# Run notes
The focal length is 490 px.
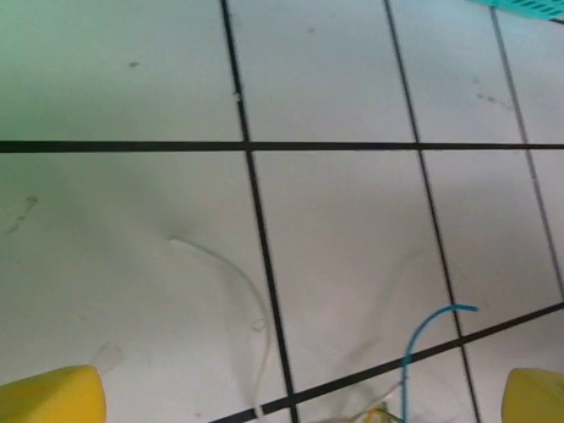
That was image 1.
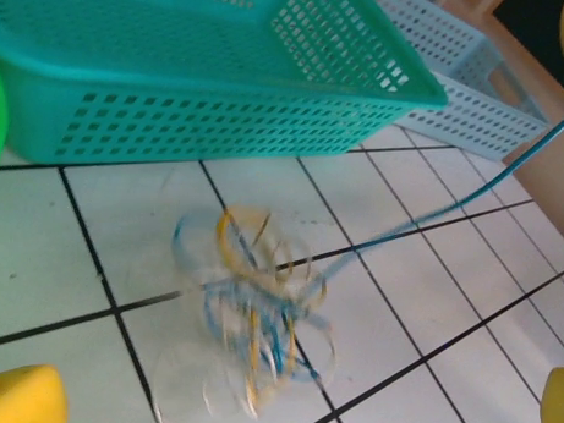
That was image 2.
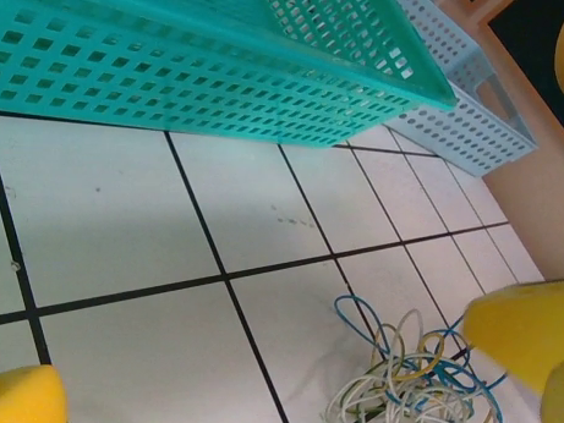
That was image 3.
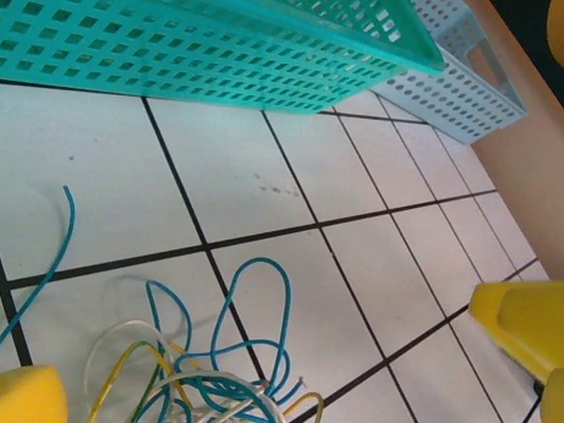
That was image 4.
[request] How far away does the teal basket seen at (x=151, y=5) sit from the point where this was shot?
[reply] 195 millimetres
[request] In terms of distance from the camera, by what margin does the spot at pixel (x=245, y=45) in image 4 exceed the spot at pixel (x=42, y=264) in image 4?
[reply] 49 millimetres
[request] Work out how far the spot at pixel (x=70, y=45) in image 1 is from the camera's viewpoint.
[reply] 167 millimetres
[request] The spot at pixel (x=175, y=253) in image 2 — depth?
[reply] 299 millimetres
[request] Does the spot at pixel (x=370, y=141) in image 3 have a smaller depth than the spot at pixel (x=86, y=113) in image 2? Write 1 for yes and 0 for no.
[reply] 0
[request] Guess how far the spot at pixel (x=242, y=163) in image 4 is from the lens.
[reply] 313 millimetres
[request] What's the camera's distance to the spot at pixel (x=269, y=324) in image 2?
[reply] 303 millimetres
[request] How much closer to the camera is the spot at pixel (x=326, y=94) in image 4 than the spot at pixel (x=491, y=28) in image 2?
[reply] 393 millimetres
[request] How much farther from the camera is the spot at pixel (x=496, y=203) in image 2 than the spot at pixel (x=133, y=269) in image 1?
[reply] 423 millimetres
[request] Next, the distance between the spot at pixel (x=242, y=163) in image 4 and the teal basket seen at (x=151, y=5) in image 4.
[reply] 132 millimetres
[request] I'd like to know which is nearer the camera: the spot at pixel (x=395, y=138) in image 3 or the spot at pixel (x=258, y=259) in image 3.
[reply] the spot at pixel (x=258, y=259) in image 3
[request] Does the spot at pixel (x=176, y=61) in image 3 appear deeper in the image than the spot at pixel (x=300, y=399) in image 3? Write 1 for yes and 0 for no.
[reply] 0
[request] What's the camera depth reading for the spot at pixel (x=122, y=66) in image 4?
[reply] 237 millimetres
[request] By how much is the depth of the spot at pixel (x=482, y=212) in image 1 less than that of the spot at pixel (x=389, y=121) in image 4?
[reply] 239 millimetres
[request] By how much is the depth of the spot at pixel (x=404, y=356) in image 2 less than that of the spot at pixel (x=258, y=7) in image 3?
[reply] 107 millimetres
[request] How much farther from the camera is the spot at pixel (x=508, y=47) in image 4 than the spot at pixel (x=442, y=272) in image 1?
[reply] 432 millimetres
